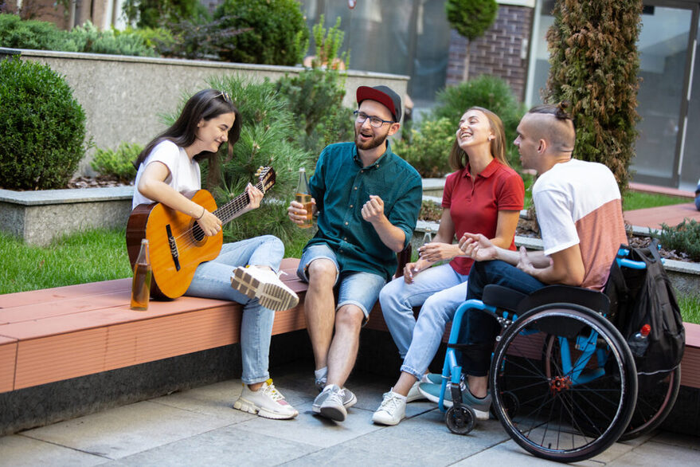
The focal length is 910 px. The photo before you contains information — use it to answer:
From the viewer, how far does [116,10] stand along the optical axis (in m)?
12.4

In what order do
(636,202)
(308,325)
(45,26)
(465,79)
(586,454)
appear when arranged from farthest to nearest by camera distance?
(465,79) → (636,202) → (45,26) → (308,325) → (586,454)

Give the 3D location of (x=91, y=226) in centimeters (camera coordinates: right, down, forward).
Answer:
(-183, -5, 641)

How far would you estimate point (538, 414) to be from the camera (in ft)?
14.4

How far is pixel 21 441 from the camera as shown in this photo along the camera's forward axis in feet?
11.7

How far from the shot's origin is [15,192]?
611 centimetres

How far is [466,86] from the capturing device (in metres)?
12.1

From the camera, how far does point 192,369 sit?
14.8ft

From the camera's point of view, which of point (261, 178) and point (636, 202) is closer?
point (261, 178)

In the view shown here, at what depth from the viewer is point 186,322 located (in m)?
3.88

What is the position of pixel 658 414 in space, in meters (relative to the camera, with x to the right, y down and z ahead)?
(1.33, 0.78, 3.92)

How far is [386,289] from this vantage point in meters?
4.41

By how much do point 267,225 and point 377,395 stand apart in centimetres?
223

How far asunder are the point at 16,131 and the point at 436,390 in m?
3.56

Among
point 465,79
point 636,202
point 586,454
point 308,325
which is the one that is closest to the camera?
point 586,454

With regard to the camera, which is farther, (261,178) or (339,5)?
(339,5)

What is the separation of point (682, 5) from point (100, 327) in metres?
13.3

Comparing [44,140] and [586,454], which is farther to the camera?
[44,140]

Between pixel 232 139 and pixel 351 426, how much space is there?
4.92 ft

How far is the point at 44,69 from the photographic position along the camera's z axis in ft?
21.1

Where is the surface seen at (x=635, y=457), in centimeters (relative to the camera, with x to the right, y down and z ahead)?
(122, 96, 388)

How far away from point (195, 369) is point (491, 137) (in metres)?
1.87

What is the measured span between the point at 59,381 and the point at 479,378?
6.15 ft
